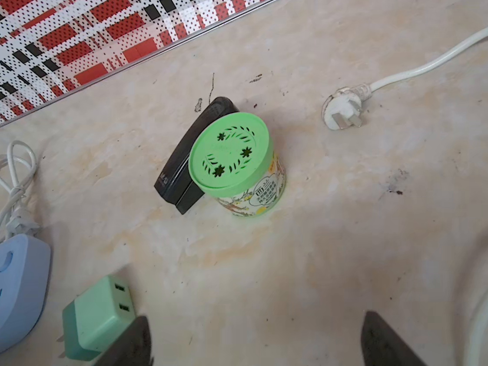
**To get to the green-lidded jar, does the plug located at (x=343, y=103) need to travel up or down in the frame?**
Down

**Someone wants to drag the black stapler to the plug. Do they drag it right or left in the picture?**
Right

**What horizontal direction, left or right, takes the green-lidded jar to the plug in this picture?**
Right

